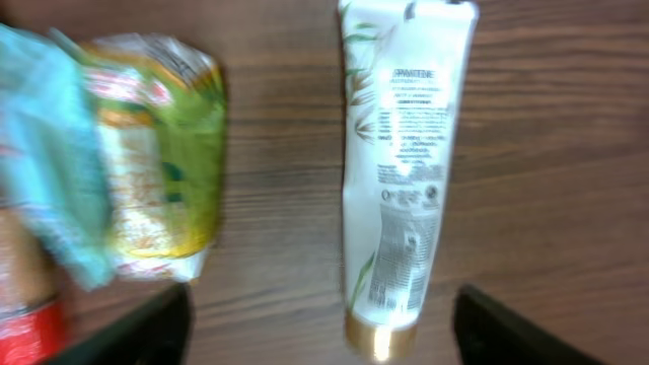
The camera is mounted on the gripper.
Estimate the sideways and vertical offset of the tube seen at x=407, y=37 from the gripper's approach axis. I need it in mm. You'd move 49 millimetres to the right and 68 millimetres up.
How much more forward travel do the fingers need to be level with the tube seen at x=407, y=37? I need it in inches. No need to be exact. About 5 inches, forward only.
